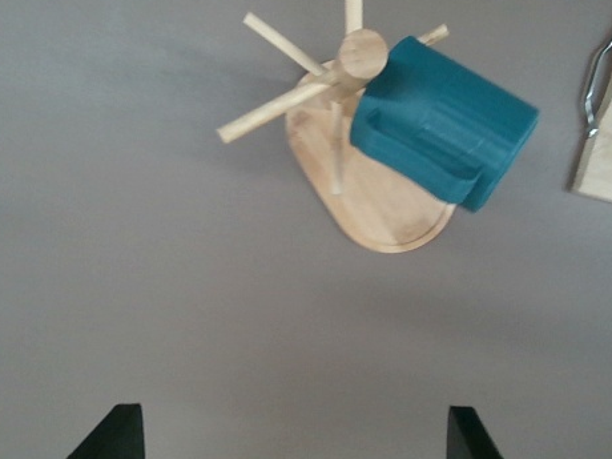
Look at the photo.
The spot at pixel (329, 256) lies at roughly 57.1 centimeters from the camera.
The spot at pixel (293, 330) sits 58.4 centimeters from the camera.
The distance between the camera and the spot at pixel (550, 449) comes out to 61.5 centimeters.
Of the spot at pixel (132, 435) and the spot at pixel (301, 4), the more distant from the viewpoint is the spot at pixel (301, 4).
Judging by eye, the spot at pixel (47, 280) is 57.1 centimeters from the camera.
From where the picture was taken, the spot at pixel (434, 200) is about 55.2 centimeters away.
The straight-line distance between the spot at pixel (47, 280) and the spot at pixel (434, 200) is 43.0 centimeters.
